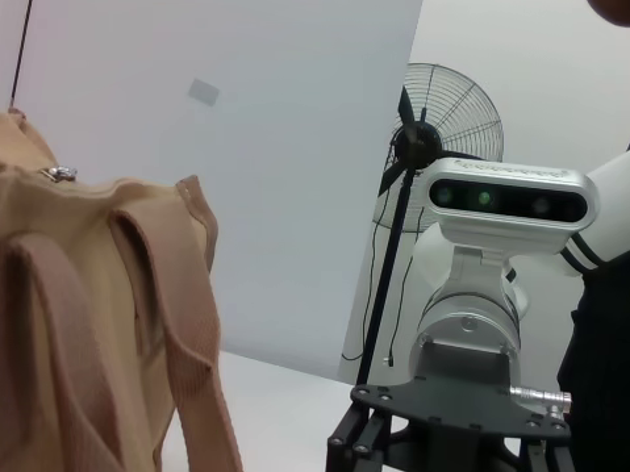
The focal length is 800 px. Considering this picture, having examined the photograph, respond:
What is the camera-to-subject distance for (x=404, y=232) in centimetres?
225.8

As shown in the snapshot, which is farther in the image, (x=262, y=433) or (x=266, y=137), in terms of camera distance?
(x=266, y=137)

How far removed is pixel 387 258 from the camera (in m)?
2.247

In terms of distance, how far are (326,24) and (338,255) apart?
0.812 feet

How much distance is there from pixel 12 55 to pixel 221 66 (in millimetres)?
224

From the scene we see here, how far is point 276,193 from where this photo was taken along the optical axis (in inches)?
34.12

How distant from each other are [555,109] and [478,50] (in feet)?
0.945

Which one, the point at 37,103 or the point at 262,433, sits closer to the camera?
the point at 262,433

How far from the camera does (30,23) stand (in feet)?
2.840

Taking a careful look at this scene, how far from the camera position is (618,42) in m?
2.312

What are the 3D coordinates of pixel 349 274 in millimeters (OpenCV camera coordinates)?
(37, 42, 877)

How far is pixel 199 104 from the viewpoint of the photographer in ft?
2.821

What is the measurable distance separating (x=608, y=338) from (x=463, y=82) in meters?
1.563

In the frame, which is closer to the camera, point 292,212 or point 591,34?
point 292,212

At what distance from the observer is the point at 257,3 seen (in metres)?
0.838

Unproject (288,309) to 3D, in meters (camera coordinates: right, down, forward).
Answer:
(-0.029, 0.081, 0.885)

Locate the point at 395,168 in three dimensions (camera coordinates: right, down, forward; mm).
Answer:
(237, -199, 2359)

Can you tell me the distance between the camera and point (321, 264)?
2.873ft

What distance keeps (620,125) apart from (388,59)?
68.22 inches

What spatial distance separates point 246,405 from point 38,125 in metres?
0.389

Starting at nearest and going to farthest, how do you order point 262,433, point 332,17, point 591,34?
1. point 262,433
2. point 332,17
3. point 591,34

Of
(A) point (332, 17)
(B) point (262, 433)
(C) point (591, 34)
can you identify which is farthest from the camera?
(C) point (591, 34)

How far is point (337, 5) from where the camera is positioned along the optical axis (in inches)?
32.73
